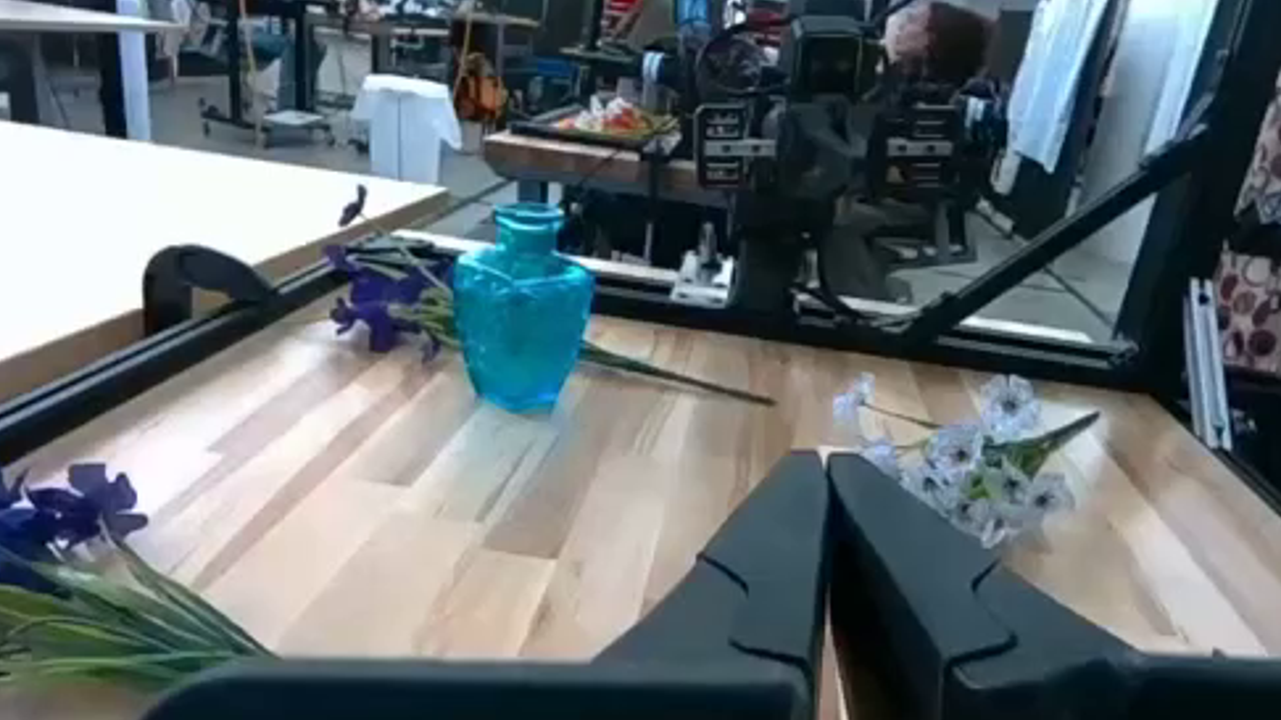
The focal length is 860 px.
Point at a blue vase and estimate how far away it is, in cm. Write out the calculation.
Pixel: (523, 288)
Opposite edges: (523, 204), (523, 410)
Span in pixels = 410 - 204 = 206 px
Physical span: about 13.1 cm
Distance from the camera = focal length * physical span / span in pixels = 860 * 13.1 / 206 = 54.7 cm
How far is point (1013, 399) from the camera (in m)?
0.464
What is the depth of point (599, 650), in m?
0.356
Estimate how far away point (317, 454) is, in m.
0.466
